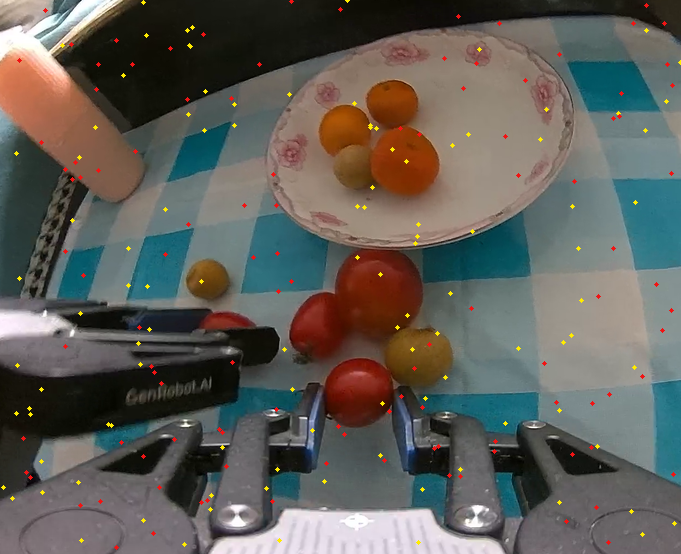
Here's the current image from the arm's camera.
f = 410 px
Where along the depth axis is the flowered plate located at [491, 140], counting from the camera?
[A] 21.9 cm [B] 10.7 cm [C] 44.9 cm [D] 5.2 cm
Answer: [A]
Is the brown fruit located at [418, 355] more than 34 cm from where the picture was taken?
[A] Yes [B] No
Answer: [B]
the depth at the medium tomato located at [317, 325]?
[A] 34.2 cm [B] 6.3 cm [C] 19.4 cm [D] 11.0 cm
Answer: [C]
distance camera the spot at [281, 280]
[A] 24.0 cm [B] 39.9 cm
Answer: [A]
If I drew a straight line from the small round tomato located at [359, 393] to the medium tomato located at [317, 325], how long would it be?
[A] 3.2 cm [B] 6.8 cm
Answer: [B]
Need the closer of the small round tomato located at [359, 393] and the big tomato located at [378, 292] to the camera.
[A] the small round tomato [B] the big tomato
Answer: [A]
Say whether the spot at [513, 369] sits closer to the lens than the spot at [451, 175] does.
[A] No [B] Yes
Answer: [B]
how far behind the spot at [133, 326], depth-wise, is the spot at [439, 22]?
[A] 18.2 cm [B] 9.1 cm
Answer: [B]
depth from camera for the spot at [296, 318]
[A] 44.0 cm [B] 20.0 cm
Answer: [B]
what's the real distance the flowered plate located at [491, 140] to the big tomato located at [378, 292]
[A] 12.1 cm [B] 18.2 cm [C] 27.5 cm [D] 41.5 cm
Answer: [A]
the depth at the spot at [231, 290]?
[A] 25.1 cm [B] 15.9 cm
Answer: [A]
